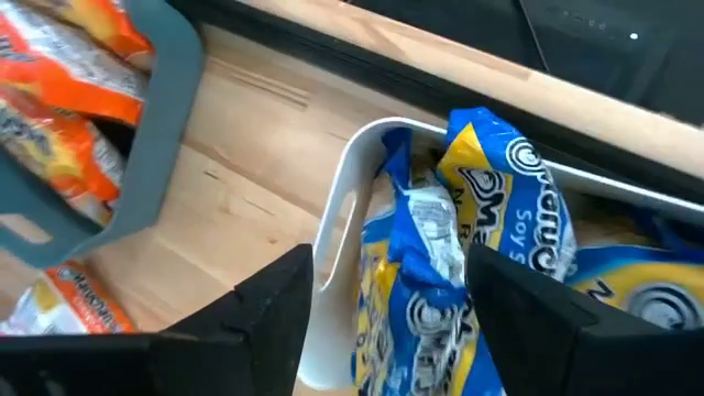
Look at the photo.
> Want the orange packet seen at (52, 139) closer to the image centre? Push it from which side, left or right?
left
> From the camera's view, if a tape measure were pulled out from the orange packet seen at (52, 139) to reach the gripper, which way would it extend, left or right?
right
> If you swept your eyes up from the bottom edge of the picture, which of the red Maruchan noodle packet seen at (55, 64) or the orange packet seen at (52, 139) would you come to first?
the orange packet
